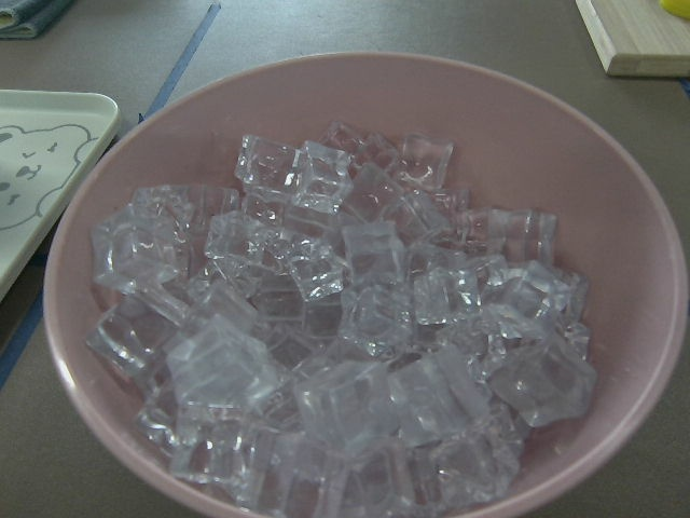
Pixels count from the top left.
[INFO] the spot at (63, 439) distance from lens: 21.9 centimeters
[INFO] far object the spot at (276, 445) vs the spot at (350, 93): The spot at (350, 93)
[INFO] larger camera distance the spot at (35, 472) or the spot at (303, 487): The spot at (35, 472)
